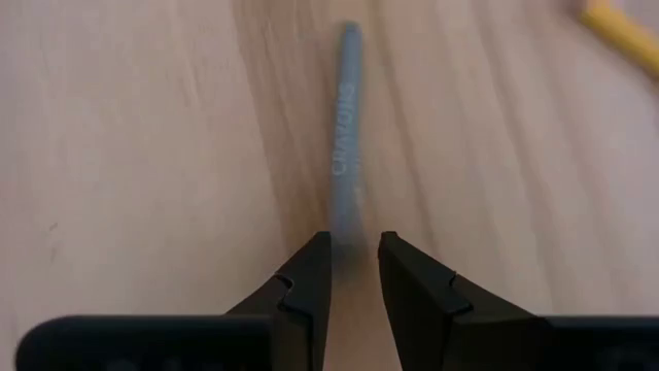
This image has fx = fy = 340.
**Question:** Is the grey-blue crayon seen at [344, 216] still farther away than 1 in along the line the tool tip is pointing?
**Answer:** No.

